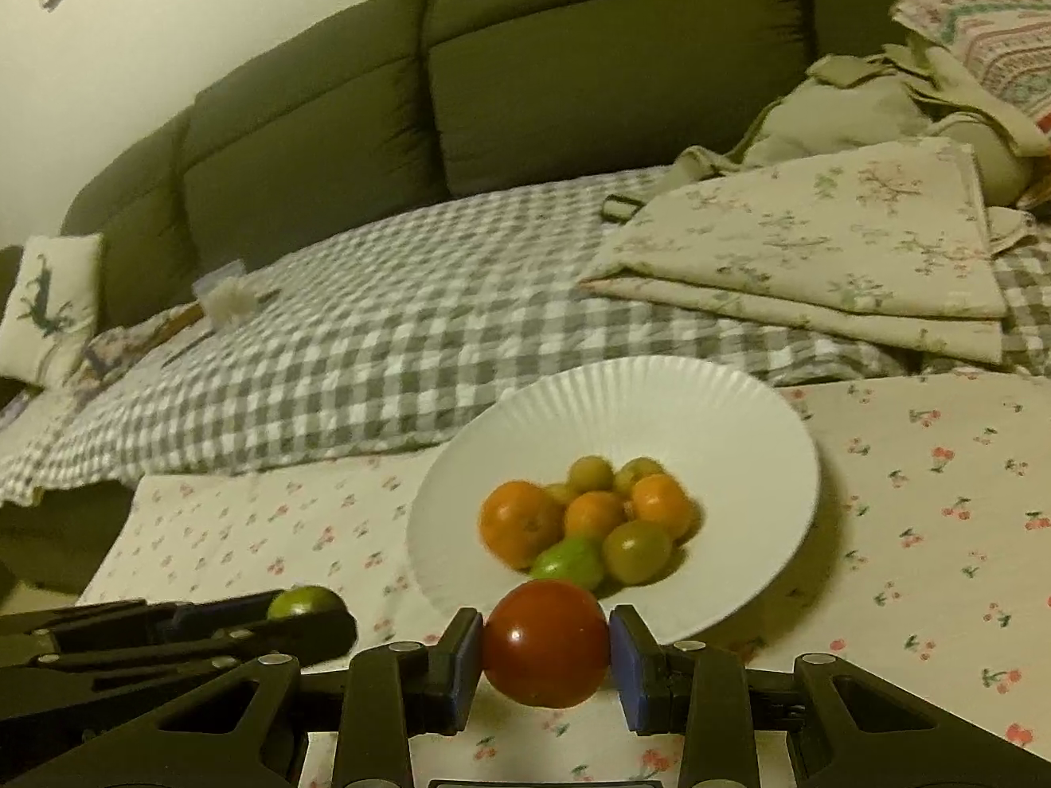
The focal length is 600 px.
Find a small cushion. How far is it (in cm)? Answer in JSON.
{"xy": [52, 306], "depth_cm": 95.5}
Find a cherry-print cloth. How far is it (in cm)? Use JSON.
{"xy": [973, 558], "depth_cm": 22.3}
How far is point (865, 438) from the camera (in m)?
0.298
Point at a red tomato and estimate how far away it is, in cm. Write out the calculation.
Location: (548, 630)
Edges: (545, 580), (545, 707)
Size in the image = 707 - 580 = 127 px
Physical size ≈ 3.1 cm
Depth = focal length · physical size / size in the image = 600 · 3.1 / 127 = 14.6 cm
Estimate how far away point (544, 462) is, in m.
0.353
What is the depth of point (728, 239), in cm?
40.3
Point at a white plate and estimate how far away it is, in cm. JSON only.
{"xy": [738, 450], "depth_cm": 30.2}
